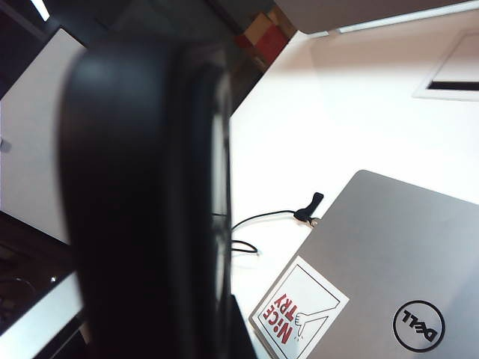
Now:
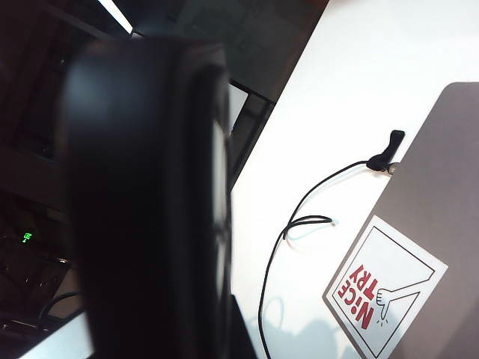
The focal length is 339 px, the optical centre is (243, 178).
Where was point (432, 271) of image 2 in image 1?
[338, 302]
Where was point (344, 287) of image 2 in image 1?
[269, 311]
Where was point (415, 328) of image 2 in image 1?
[322, 343]
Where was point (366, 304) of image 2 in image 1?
[286, 324]
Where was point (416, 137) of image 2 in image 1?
[334, 202]
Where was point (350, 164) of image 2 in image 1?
[279, 210]
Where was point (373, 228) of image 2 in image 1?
[296, 265]
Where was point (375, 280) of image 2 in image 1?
[295, 306]
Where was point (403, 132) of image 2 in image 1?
[322, 195]
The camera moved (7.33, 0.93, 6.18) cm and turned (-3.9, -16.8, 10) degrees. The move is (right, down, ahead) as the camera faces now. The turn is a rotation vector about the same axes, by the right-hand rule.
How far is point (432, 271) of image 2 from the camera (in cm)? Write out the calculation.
In image 1: (338, 302)
Lens distortion: small
With the camera's turn undone = (338, 302) rotated by (3.9, 16.8, -10) degrees = (476, 263)
Parallax in x = 476 - 432 = 44 px
Pixels from centre = 476 - 243 = 233 px
Depth = (focal length * move right - pixels from centre * move ahead) / parallax = (339 * 7.33 - 233 * 6.18) / 44 = (2484.87 - 1439.94) / 44 = 1044.93 / 44 = 23.7 cm
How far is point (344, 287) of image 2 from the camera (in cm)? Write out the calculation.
In image 1: (269, 311)
Lens distortion: small
With the camera's turn undone = (269, 311) rotated by (3.9, 16.8, -10) degrees = (395, 278)
Parallax in x = 395 - 344 = 51 px
Pixels from centre = 395 - 243 = 152 px
Depth = (focal length * move right - pixels from centre * move ahead) / parallax = (339 * 7.33 - 152 * 6.18) / 51 = (2484.87 - 939.36) / 51 = 1545.51 / 51 = 30.3 cm
